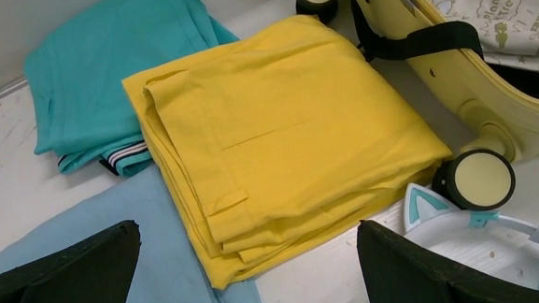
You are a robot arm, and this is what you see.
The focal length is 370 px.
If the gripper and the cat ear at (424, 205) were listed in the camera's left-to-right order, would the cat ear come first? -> no
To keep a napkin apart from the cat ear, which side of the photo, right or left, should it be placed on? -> left
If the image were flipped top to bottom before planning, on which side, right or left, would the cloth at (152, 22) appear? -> left
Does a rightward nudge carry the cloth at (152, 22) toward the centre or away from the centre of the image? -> toward the centre
